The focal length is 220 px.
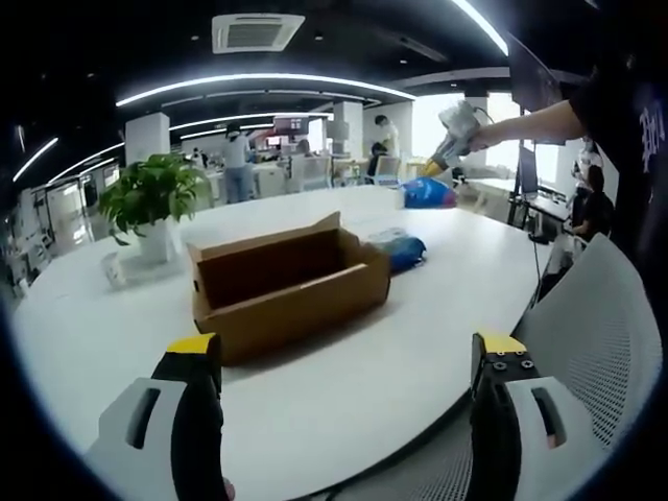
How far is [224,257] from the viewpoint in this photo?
0.34 metres

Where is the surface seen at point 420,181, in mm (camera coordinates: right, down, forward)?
(178, -141, 476)

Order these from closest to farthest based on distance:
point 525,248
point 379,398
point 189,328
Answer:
point 379,398 < point 189,328 < point 525,248

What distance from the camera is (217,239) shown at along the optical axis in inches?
24.69

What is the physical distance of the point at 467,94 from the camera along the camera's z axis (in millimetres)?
3774

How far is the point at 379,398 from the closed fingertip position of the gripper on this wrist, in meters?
0.16

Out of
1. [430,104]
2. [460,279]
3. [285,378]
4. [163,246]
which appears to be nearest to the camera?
[285,378]

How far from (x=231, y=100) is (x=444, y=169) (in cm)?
645.1

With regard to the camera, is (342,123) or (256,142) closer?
(342,123)

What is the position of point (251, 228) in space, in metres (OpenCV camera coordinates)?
(-0.315, -0.048, 0.715)

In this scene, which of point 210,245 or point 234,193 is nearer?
point 210,245

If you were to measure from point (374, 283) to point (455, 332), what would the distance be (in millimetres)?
154

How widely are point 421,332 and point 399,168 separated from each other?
11.350 feet

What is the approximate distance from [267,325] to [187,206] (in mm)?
442

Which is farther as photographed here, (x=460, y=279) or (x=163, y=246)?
(x=163, y=246)

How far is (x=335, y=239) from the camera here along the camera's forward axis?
0.45 m

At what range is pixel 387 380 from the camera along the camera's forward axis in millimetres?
229

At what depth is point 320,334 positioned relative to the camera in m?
0.30

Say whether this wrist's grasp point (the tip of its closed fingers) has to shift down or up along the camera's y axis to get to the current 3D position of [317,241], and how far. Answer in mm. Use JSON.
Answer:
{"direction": "up", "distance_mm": 51}

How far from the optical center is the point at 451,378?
0.712 feet

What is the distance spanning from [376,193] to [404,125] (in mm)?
5613

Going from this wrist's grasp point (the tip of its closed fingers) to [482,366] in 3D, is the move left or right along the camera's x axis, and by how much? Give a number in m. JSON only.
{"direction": "right", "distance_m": 0.061}

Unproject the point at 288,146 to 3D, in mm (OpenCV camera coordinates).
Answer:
(-910, -1600, 3401)

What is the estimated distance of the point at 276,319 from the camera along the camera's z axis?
0.842 feet

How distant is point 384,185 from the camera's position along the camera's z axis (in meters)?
3.37

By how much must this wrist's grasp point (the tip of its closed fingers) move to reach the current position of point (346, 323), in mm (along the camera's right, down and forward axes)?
(7, 75, 203)

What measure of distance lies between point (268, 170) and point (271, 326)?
326.3cm
